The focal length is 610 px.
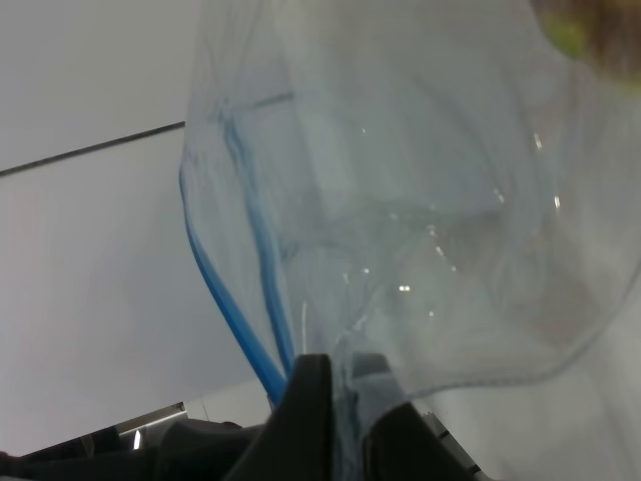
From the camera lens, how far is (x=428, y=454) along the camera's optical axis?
0.271ft

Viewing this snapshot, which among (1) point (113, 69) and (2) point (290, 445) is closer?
(2) point (290, 445)

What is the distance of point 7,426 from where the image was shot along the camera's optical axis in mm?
618

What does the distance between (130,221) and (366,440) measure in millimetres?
497

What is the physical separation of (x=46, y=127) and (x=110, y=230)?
10.2 cm

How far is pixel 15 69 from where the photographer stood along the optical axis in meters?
0.479

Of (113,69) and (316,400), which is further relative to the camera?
(113,69)

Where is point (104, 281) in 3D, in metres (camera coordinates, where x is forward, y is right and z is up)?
(0.570, -0.203, -0.037)

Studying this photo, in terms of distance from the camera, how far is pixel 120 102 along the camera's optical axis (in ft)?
1.669

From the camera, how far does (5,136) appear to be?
0.506 metres

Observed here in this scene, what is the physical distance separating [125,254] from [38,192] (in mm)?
89

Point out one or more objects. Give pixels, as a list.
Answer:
- bag (401,251)

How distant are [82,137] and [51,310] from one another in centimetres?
16.8

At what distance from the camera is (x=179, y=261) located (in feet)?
1.890

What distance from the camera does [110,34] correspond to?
48.0 centimetres

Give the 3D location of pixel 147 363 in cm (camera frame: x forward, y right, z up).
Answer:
(61.9, -17.7, -12.3)

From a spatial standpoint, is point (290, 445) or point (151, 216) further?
point (151, 216)

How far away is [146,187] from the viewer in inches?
21.32
